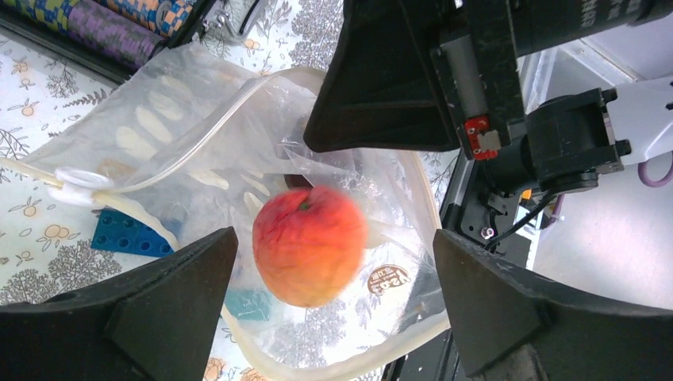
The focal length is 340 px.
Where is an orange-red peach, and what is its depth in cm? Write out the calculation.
Position in the image: (309, 244)
Edges: (310, 188), (310, 307)
Size in pixels = 307 - 188 = 119 px
Actual size ≈ 6.4 cm
Depth = focal length × actual size / size in pixels = 340 × 6.4 / 119 = 18.3 cm
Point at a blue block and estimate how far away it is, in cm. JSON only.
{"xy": [131, 234], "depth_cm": 28.0}
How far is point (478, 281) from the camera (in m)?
0.10
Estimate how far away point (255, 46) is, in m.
0.37
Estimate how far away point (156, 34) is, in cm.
30.0
